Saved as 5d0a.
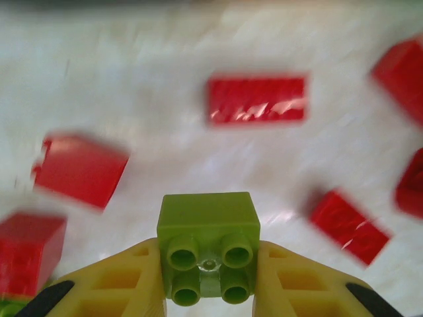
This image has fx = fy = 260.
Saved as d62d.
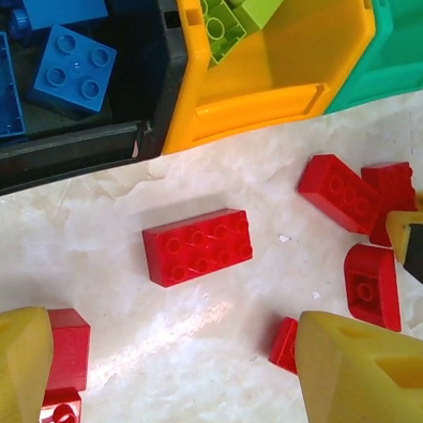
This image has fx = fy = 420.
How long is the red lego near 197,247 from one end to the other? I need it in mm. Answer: about 66 mm
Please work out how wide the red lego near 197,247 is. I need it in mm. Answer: about 34 mm
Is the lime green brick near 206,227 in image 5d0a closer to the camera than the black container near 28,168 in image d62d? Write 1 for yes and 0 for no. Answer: 1
